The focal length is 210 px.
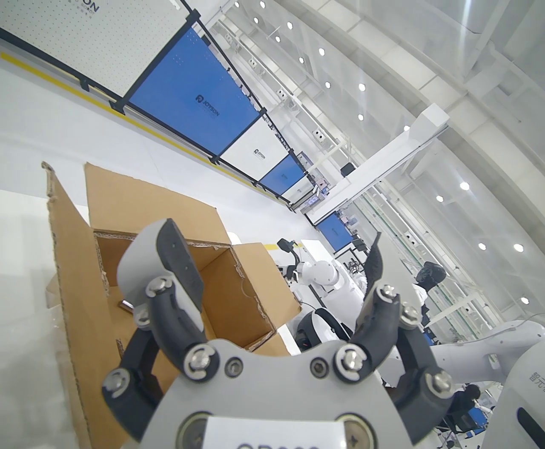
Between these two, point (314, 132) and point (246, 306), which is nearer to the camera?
point (246, 306)

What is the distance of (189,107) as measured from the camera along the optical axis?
7.644ft

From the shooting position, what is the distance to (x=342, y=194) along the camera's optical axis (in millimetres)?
5593

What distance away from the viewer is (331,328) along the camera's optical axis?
193.5 cm

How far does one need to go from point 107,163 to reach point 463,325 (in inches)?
339.87

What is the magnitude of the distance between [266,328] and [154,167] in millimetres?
1956

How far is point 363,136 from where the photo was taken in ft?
20.074

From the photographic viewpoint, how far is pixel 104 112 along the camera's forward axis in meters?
1.696

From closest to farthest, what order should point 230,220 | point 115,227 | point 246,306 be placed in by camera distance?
point 115,227 < point 246,306 < point 230,220

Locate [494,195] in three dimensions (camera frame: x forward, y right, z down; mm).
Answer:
(4252, 4918, -655)

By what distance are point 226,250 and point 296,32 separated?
7413 mm

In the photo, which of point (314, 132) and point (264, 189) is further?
point (314, 132)

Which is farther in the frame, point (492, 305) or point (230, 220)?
point (492, 305)

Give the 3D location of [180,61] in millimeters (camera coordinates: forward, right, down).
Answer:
(1895, -948, -1603)

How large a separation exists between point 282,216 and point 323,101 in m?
4.221

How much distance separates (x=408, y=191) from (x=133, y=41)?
726.0 cm

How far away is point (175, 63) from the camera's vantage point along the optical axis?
189.0 cm

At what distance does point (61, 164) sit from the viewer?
1093 millimetres

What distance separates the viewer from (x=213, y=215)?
541 mm

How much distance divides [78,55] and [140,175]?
106.6cm

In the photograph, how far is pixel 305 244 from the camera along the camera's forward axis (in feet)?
6.159

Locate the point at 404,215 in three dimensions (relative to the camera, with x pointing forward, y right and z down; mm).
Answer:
(6474, 4116, -286)

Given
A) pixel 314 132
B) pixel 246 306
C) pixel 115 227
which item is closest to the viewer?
pixel 115 227
